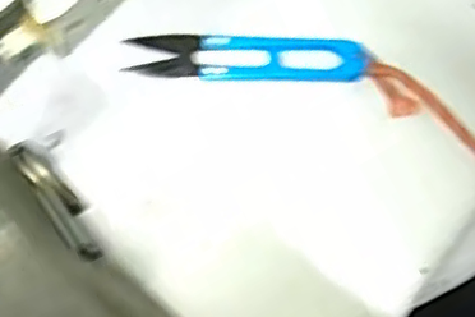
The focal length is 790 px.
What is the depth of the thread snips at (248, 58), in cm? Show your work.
Edges: (125, 68), (367, 71)
Actual size ≈ 10.4 cm
Apparent size = √((367 − 125)² + (71 − 68)²) = 242 px
Depth = focal length × actual size ÷ apparent size = 790 × 10.4 ÷ 242 = 34.0 cm
